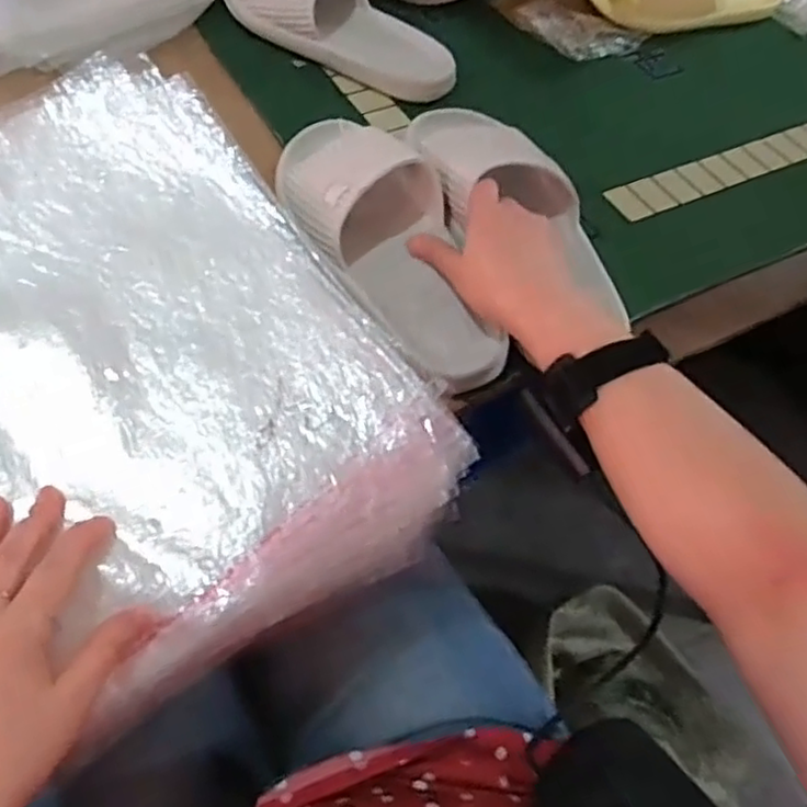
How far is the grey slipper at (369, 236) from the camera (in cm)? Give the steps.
Edge pixels: (302, 130), (502, 372)
Real span across the line of sight: about 24.7 cm
Span in the image = sqrt((502 - 302)^2 + (372 - 130)^2) = 314 px
Focal length: about 740 px
Distance from the camera = focal length * real span / span in the image = 740 * 24.7 / 314 = 58.2 cm
